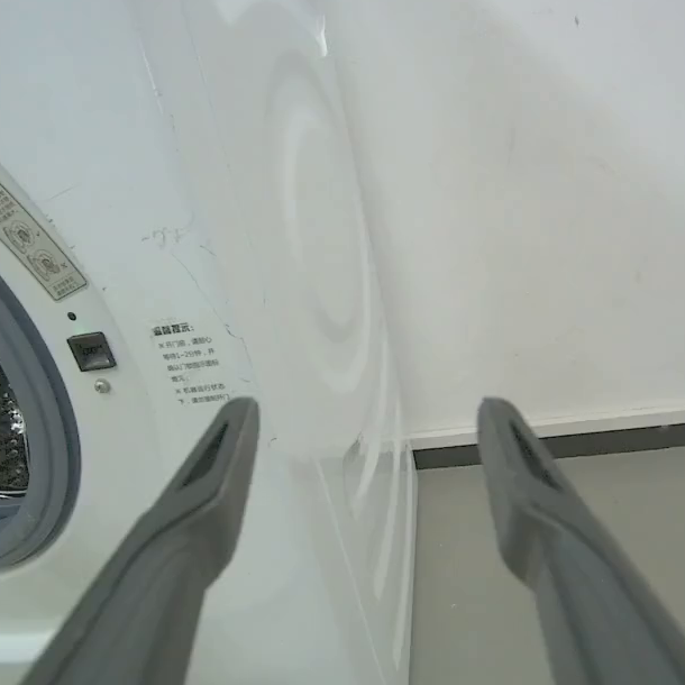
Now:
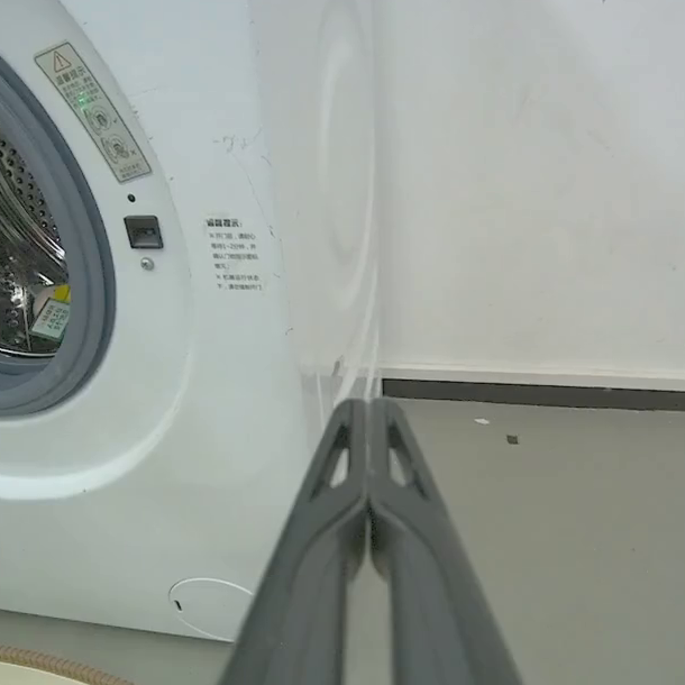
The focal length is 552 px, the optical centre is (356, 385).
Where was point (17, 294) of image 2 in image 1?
[16, 422]
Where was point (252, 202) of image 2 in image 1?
[199, 300]
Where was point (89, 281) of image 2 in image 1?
[43, 414]
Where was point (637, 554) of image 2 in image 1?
out of view
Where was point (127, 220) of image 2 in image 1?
[71, 341]
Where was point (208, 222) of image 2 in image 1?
[154, 332]
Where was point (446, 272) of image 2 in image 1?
[461, 328]
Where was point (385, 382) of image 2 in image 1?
[417, 453]
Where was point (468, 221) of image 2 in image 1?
[476, 272]
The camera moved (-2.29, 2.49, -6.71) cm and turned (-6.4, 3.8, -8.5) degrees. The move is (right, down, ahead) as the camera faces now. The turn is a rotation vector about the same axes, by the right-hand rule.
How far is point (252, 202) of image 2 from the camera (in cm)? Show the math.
Same point in image 1: (199, 300)
Lens distortion: small
With the camera's turn undone = (199, 300) rotated by (6.4, -3.8, 8.5) degrees = (174, 207)
Parallax in x = 174 − 252 = -78 px
Pixels from centre = 174 − 356 = -182 px
Depth = (focal length × move right − pixels from centre × move ahead) ÷ parallax = (552 × (-2.29) − (-182) × (-6.71)) ÷ (-78) = (-1264.08 − 1221.22) ÷ (-78) = -2485.3 ÷ (-78) = 31.9 cm
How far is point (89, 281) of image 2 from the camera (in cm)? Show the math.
Same point in image 1: (43, 414)
Lens distortion: small
With the camera's turn undone = (43, 414) rotated by (6.4, -3.8, 8.5) degrees = (-5, 301)
Parallax in x = -5 − 89 = -94 px
Pixels from centre = -5 − 356 = -361 px
Depth = (focal length × move right − pixels from centre × move ahead) ÷ parallax = (552 × (-2.29) − (-361) × (-6.71)) ÷ (-94) = (-1264.08 − 2422.31) ÷ (-94) = -3686.39 ÷ (-94) = 39.2 cm
